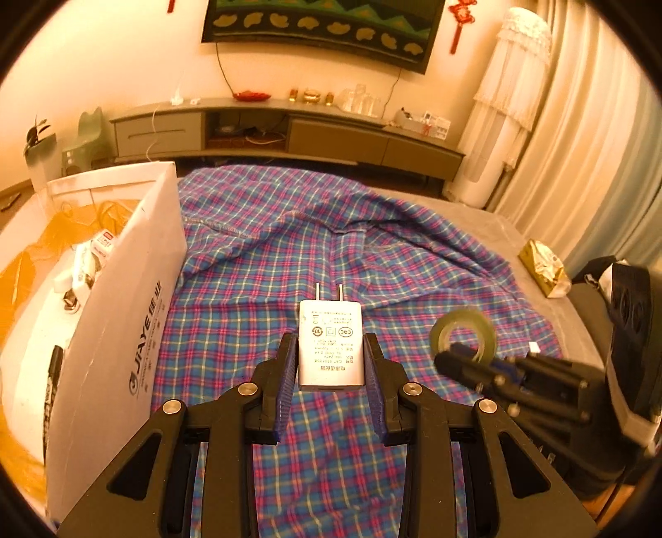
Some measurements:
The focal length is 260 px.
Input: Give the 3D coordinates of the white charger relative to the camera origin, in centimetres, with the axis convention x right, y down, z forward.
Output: (0.2, 3.1, 11.2)
